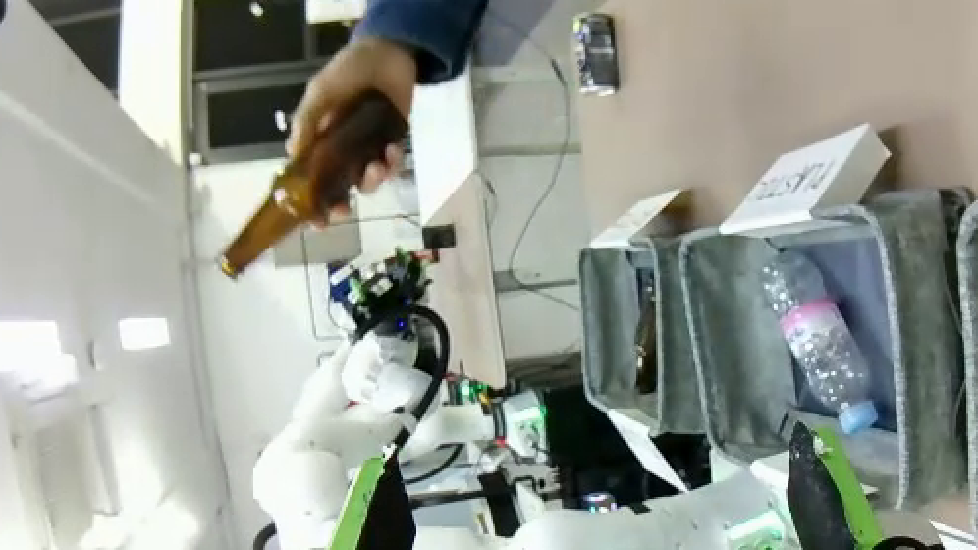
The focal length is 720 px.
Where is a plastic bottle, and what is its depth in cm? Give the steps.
Location: (817, 336)
Endpoints: (794, 355), (847, 328)
Size in pixels = sqrt((847 - 794)^2 + (355 - 328)^2) = 59 px
Actual size ≈ 5.0 cm
Depth = focal length * actual size / size in pixels = 720 * 5.0 / 59 = 61.0 cm
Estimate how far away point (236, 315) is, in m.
4.394
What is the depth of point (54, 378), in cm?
242.4
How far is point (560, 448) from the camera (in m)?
1.695
